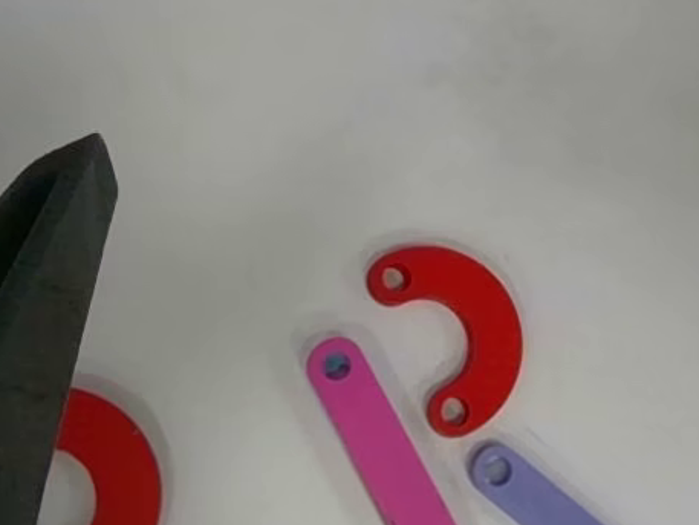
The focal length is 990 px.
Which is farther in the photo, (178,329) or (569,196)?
(569,196)

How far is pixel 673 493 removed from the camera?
13.95 inches

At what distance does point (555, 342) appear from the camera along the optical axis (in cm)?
35.8

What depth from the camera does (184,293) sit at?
1.136 ft

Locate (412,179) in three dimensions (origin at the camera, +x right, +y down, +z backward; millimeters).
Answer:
(24, -31, -362)

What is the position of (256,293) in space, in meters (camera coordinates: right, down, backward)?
(-0.032, 0.010, -0.349)

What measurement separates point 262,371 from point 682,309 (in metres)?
0.158

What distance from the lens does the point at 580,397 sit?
0.356 m

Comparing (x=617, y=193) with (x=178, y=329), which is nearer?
(x=178, y=329)

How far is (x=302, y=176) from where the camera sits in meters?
0.358

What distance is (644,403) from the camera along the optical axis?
0.358 meters

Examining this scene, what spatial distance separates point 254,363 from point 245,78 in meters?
0.103

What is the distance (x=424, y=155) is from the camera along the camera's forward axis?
365 mm

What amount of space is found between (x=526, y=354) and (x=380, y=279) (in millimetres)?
60

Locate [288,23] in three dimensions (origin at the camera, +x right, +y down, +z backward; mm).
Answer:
(-22, -89, -368)

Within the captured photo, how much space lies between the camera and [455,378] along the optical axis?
347 millimetres

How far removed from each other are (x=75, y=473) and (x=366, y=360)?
0.101 m

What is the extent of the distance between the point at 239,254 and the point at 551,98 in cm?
13.3

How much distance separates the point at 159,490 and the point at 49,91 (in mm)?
143

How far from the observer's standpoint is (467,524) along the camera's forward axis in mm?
345
